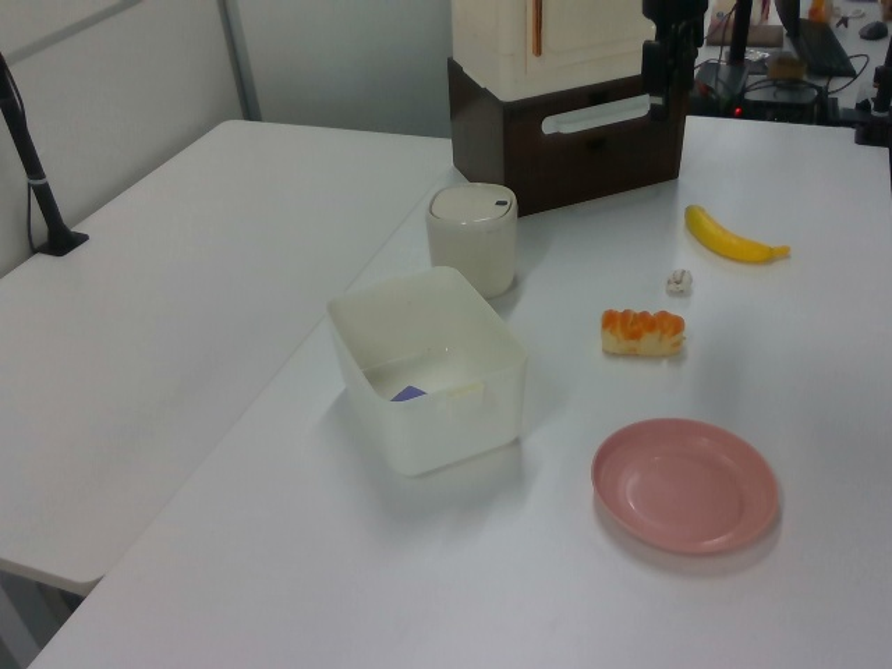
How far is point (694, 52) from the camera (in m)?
1.05
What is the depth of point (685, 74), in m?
1.08
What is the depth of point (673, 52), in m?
0.99
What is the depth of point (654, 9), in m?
0.96
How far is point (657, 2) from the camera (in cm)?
95.5
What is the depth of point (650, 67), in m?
0.97
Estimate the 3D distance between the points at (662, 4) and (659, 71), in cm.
7.2
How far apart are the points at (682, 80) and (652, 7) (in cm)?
14.4
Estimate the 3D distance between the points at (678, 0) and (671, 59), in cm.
7.1
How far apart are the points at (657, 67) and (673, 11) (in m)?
0.06
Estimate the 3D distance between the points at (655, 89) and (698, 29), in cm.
13.4
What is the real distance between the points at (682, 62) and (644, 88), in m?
0.12
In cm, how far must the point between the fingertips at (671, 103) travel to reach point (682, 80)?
4.6
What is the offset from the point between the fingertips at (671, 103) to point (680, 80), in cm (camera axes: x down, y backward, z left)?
-3.6, -2.2, -1.8
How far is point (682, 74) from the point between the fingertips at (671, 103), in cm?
4.8
